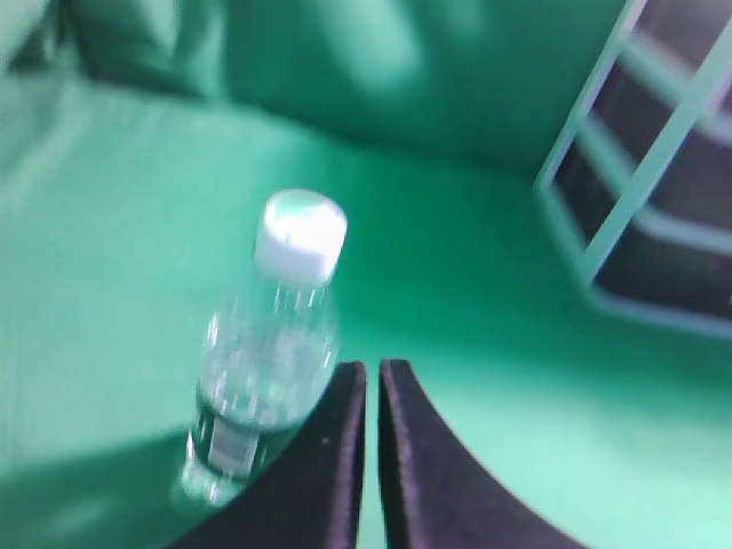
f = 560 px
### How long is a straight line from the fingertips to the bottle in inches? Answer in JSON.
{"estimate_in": 5}

